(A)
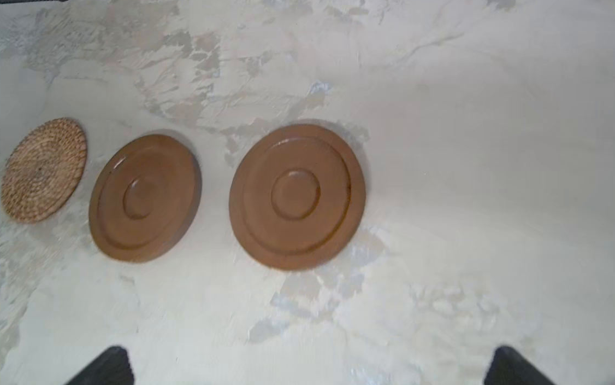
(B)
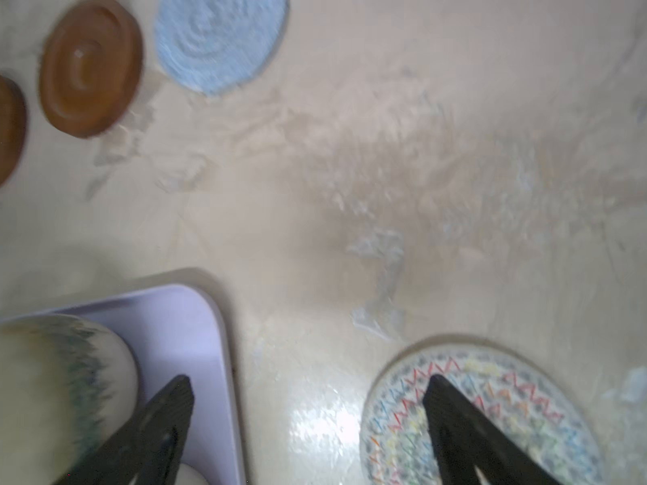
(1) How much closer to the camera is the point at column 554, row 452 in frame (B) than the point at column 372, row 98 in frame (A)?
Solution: 16.5 cm
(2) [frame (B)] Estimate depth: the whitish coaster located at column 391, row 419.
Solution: ~15.3 cm
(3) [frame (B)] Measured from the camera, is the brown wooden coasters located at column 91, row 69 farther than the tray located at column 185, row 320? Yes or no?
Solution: yes
